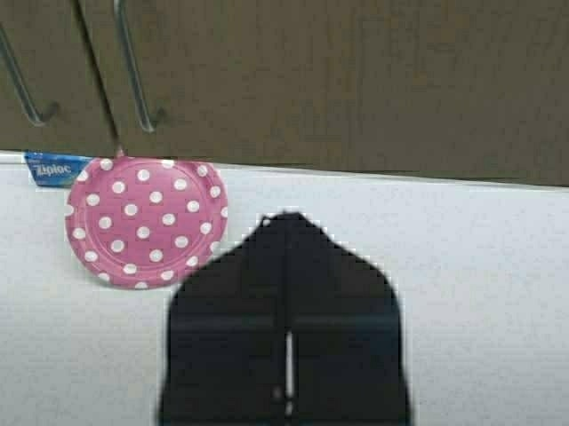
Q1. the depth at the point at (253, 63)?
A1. Around 327 mm.

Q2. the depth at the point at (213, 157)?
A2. Around 384 mm.

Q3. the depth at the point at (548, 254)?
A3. Around 718 mm.

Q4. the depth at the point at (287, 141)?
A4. Around 370 mm.

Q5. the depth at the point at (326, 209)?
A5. Around 761 mm.

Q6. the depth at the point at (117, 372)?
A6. Around 590 mm.

